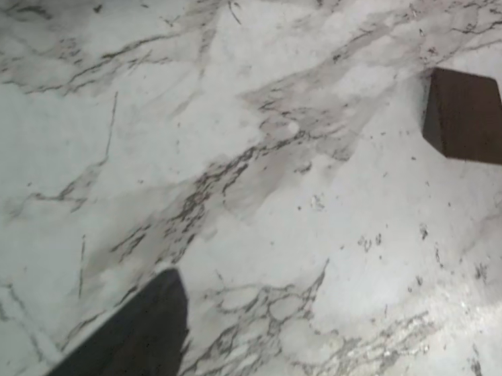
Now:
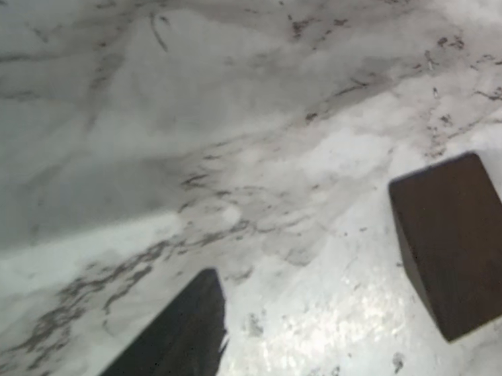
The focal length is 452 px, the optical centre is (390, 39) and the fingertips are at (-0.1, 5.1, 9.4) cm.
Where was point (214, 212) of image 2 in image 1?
[282, 126]
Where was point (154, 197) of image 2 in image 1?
[244, 118]
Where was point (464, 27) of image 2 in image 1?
out of view
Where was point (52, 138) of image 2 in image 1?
[182, 85]
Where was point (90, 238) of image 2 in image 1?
[209, 147]
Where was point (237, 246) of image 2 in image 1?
[299, 149]
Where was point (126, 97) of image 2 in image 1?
[220, 55]
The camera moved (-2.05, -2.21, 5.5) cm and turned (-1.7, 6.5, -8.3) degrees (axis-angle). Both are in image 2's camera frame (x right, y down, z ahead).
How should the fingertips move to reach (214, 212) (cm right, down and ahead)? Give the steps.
Same point in image 1: (282, 126)
Lens distortion: small
Without the rotation = (282, 126) rotated by (1.7, -6.5, 8.3) degrees = (216, 94)
Shift in y = 94 - 212 = -118 px
Pixels from centre = 94 - 39 = 55 px
Depth = (focal length × move down - pixels from centre × move ahead) / shift = (452 × (-2.21) - 55 × 5.5) / (-118) = (-998.92 - 302.5) / (-118) = -1301.42 / (-118) = 11.0 cm
Right of the camera ≈ -4.3 cm
Down from the camera ≈ 4.0 cm
Offset = (right, down, depth) - fingertips = (-4.3, 4.0, 11.0) - (-0.1, 5.1, 9.4) = (-4.2, -1.1, 1.6) cm
Between the fingers? no
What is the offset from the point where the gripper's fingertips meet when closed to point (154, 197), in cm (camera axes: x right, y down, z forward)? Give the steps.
Same point in image 1: (244, 118)
Lens distortion: small
Without the rotation = (244, 118) rotated by (1.7, -6.5, 8.3) degrees = (176, 81)
Shift in y = 81 - 197 = -116 px
Pixels from centre = 81 - 39 = 42 px
Depth = (focal length × move down - pixels from centre × move ahead) / shift = (452 × (-2.21) - 42 × 5.5) / (-116) = (-998.92 - 231) / (-116) = -1229.92 / (-116) = 10.6 cm
Right of the camera ≈ -5.6 cm
Down from the camera ≈ 3.5 cm
Offset = (right, down, depth) - fingertips = (-5.6, 3.5, 10.6) - (-0.1, 5.1, 9.4) = (-5.5, -1.6, 1.2) cm
Between the fingers? no
